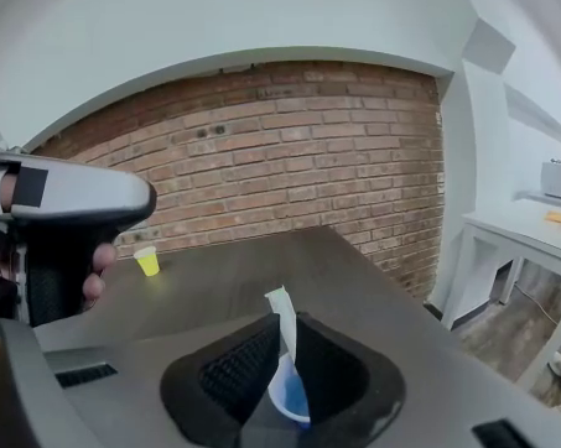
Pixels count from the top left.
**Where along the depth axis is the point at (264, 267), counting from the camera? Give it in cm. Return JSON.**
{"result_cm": 51.0}

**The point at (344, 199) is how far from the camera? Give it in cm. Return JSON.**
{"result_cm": 75.4}

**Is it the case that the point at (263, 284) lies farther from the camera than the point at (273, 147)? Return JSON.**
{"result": false}

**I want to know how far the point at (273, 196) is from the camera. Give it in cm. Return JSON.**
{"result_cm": 72.4}

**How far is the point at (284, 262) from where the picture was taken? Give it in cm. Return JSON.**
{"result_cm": 52.3}

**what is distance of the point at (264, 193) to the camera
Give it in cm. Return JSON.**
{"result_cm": 71.8}

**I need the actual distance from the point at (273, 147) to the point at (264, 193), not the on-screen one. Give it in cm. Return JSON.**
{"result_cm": 17.8}

